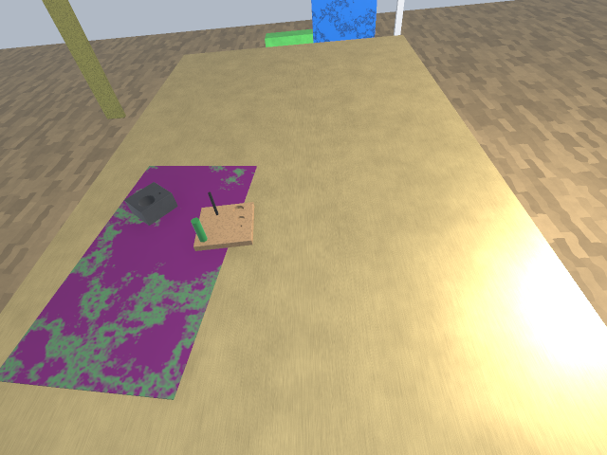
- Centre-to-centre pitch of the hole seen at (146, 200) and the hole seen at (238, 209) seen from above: 18.2cm
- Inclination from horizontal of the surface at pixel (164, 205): 89°
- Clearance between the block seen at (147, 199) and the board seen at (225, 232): 6.4cm
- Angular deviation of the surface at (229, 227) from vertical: 90°
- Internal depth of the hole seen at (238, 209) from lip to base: 0.8cm
